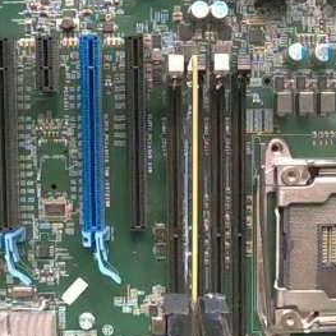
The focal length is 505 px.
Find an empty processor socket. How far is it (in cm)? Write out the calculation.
Position in the image: (332, 234)
Edge pixels: (333, 159), (333, 331)
Apparent size = 331 - 159 = 172 px
Physical size ≈ 8.4 cm
Distance from the camera = focal length × physical size / apparent size = 505 × 8.4 / 172 = 24.7 cm
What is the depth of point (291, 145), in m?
0.244
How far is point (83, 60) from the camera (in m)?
0.230
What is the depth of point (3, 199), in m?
0.235
